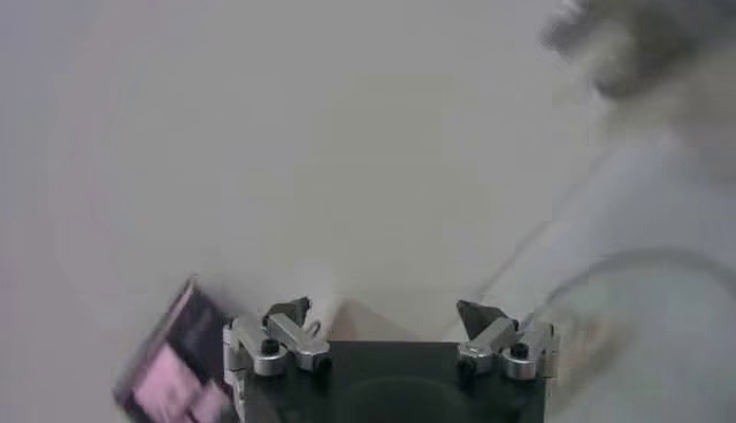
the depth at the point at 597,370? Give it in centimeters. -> It's roughly 35.2 cm from the lens.
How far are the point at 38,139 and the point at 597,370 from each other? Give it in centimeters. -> Just about 104.7 cm.
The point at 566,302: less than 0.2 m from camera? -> no
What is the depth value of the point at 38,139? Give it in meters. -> Approximately 0.782 m.
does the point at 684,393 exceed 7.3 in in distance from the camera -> yes
